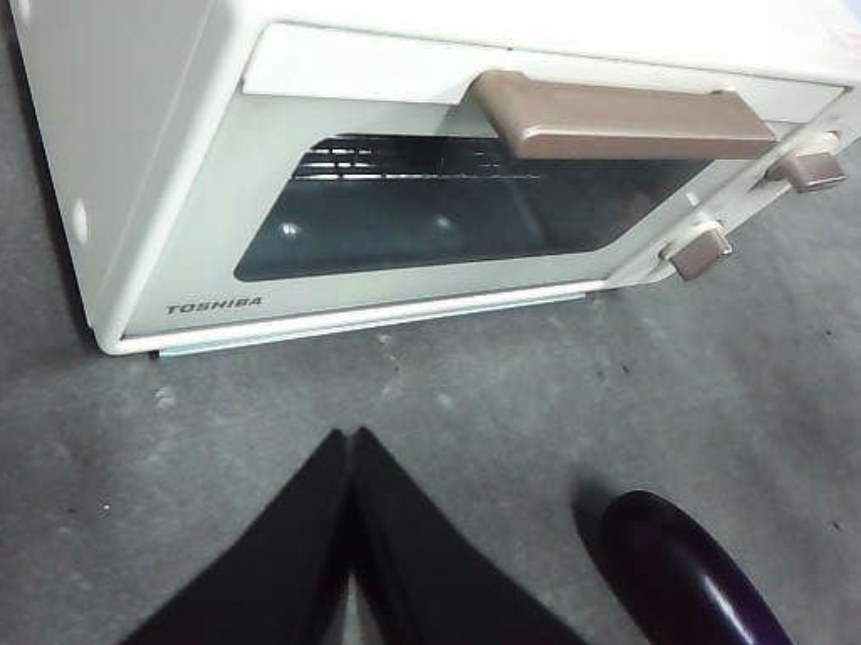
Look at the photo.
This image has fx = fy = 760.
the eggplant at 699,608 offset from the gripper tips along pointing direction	15.9 cm.
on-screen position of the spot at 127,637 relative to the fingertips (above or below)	Below.
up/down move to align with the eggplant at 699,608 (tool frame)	19.0 cm down.
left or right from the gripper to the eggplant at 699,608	Right.
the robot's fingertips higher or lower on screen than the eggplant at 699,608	Higher.
